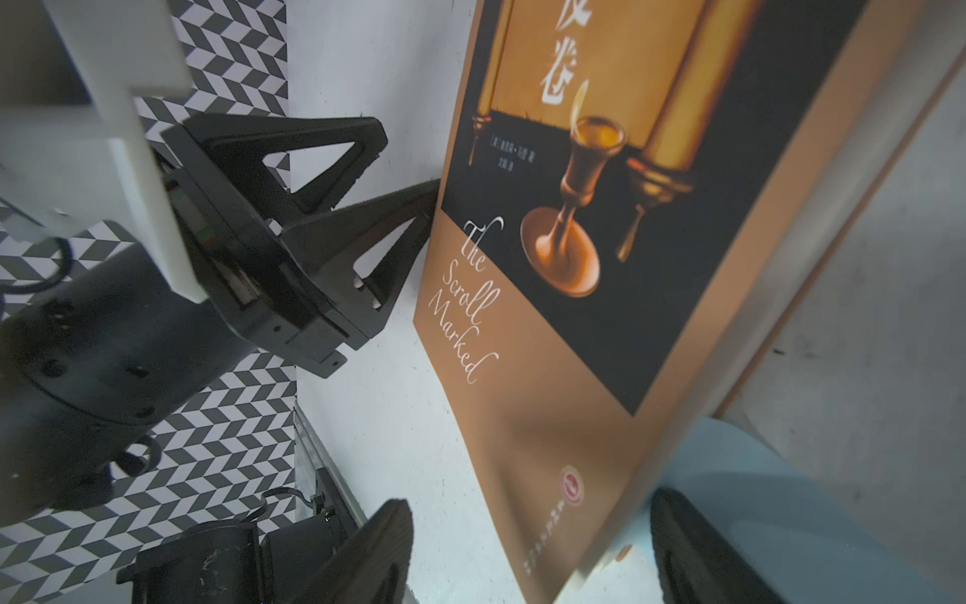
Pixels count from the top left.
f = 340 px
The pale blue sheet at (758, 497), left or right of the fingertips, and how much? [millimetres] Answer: right 62
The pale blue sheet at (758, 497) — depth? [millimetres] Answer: 79
